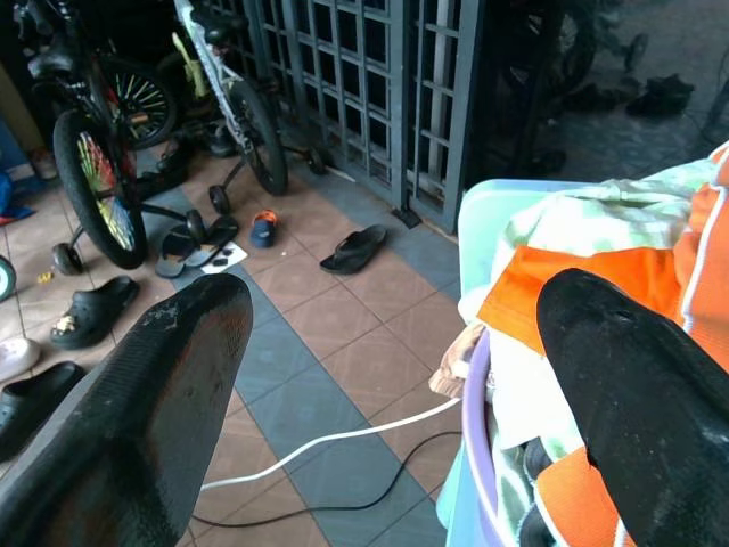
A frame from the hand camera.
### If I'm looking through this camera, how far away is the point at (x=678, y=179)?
0.336 m

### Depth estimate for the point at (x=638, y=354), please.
0.069 m

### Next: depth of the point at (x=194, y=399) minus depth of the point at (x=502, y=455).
-0.206 m

